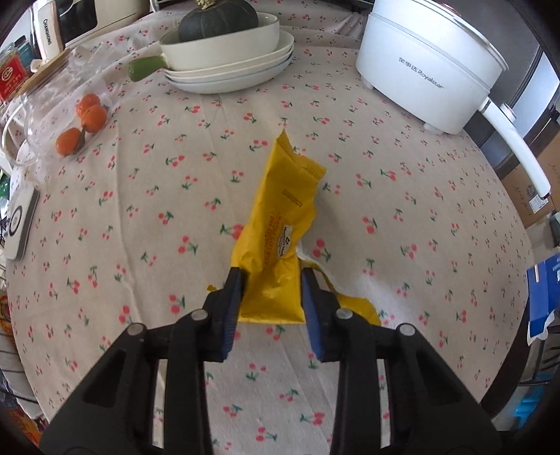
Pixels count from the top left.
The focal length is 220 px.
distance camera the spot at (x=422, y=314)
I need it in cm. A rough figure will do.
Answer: 12 cm
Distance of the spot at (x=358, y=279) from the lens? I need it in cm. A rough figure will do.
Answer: 14 cm
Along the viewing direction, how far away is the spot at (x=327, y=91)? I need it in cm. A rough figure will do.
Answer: 23 cm
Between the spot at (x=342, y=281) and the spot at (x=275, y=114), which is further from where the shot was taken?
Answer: the spot at (x=275, y=114)
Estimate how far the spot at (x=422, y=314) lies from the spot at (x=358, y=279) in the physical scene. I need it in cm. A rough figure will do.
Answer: 6 cm
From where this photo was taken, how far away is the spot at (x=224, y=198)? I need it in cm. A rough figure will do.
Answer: 16 cm
